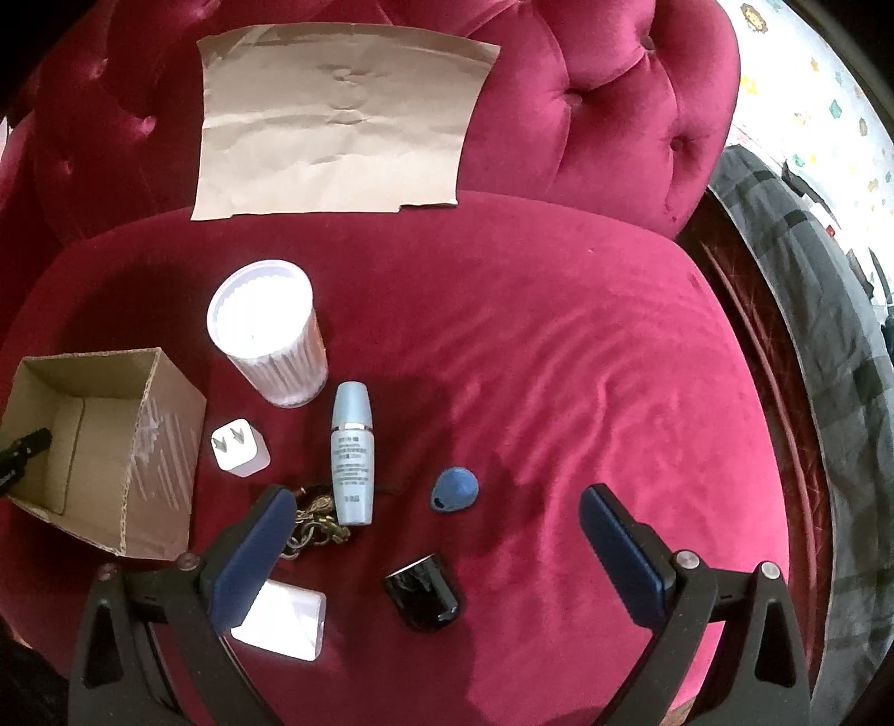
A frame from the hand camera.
(1) the blue tag near (456,489), width
I need it in mm. Reply in plain English.
Solution: The real-world width of the blue tag near (456,489) is close to 30 mm.
(2) Which one's further back, the white tub near (263,330) or the pale blue bottle near (352,453)? Reply in plain English.
Solution: Of the two, the white tub near (263,330) and the pale blue bottle near (352,453), the farther is the pale blue bottle.
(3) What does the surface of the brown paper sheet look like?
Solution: It is plain, with creases and wrinkles in it.
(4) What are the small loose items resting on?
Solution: A red velvet seat
(5) What's the actual width across the pale blue bottle near (352,453) in mm? Reply in plain English.
Solution: A gripper closing on the pale blue bottle near (352,453) needs an opening of about 26 mm.
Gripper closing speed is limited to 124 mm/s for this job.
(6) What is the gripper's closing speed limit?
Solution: 124 mm/s
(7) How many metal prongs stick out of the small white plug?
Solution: Two
